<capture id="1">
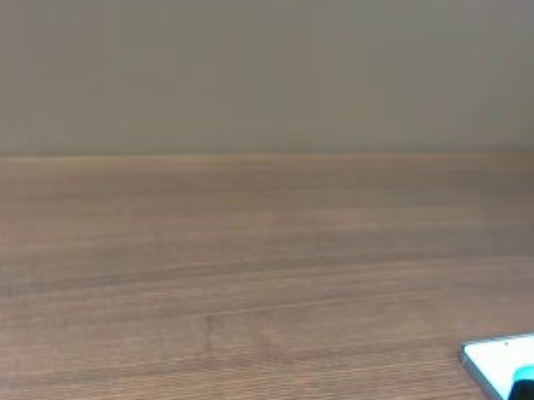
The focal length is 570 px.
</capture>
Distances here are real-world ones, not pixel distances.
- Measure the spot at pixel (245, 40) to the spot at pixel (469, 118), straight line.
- 0.306 m
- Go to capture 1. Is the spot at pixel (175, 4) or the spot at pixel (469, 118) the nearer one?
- The spot at pixel (175, 4)
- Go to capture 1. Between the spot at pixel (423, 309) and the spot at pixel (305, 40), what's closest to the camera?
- The spot at pixel (423, 309)
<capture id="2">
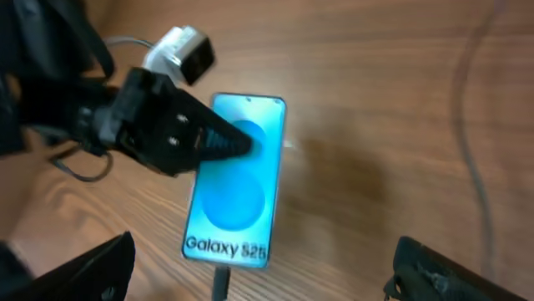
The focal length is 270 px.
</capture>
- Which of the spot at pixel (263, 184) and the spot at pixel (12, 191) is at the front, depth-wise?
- The spot at pixel (263, 184)
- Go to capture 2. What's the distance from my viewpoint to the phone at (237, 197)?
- 0.217 m
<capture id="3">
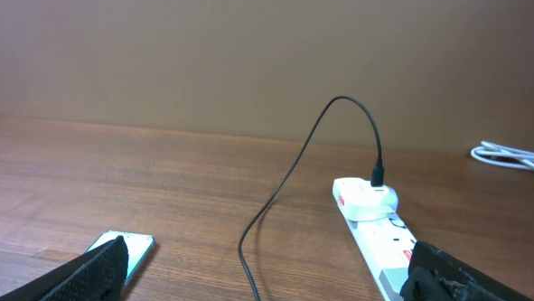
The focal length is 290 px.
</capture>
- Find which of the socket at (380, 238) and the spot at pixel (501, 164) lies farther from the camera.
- The spot at pixel (501, 164)
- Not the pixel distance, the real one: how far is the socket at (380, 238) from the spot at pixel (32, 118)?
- 0.824 m
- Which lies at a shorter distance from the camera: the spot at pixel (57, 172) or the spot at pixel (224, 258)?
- The spot at pixel (224, 258)
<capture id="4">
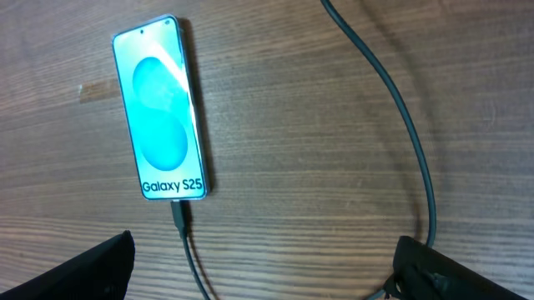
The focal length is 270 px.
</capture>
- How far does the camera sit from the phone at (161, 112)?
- 0.221 m
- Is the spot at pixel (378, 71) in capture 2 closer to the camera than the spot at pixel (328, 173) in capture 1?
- Yes
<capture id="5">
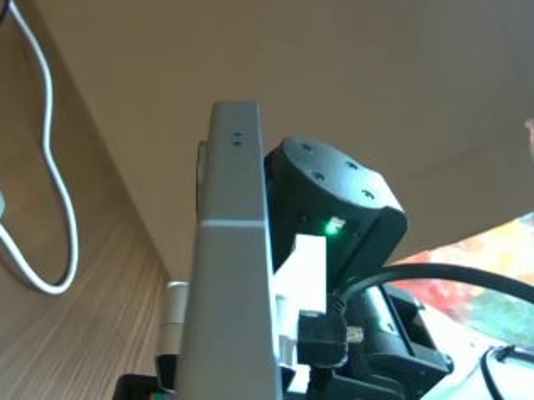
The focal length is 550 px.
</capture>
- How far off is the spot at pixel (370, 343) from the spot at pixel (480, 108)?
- 0.726 m
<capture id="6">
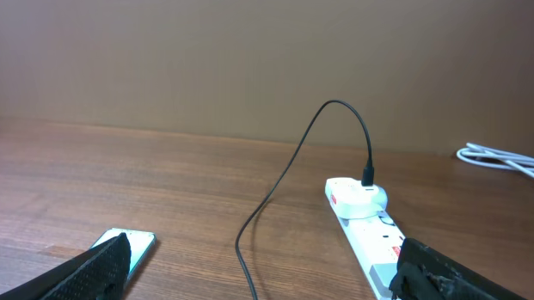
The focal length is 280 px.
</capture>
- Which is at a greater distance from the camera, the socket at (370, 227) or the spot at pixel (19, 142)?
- The spot at pixel (19, 142)
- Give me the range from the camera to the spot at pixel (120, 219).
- 0.383 m
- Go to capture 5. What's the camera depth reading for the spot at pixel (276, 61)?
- 0.865 m
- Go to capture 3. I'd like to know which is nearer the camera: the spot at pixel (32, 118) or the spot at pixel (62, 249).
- The spot at pixel (62, 249)
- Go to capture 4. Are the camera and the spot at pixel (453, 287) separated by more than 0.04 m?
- Yes
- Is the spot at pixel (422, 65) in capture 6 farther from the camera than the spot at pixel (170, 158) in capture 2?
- Yes
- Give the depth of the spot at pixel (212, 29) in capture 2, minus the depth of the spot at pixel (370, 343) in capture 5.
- 0.249 m
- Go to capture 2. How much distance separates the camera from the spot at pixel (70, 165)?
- 0.658 m
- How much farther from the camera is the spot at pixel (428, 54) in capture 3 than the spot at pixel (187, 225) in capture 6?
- 0.152 m
